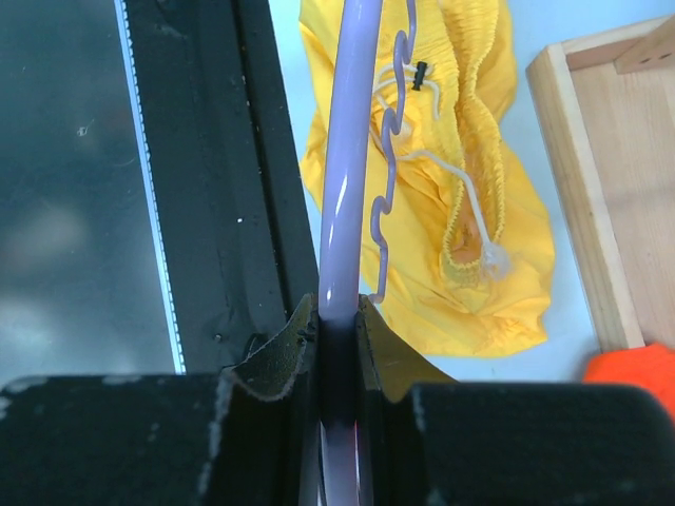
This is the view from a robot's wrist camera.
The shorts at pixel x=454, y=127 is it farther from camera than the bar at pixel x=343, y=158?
Yes
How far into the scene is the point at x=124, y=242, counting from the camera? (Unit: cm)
About 44.9 cm from the camera.
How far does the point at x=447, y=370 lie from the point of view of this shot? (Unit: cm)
The camera is 44.0 cm from the point at x=447, y=370.
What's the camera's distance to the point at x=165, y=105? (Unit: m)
0.455 m, roughly.
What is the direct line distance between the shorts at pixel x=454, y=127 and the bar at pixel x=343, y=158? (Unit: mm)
I'd say 264 mm.
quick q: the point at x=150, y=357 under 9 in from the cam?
No
